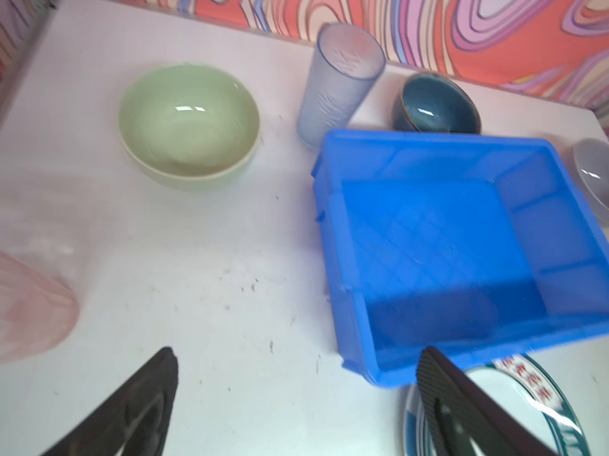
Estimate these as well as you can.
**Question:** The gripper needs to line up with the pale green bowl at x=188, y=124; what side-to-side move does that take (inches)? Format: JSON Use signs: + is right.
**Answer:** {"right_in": -5.8}

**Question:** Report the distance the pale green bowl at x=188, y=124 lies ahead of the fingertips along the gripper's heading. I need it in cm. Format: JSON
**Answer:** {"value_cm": 32.7}

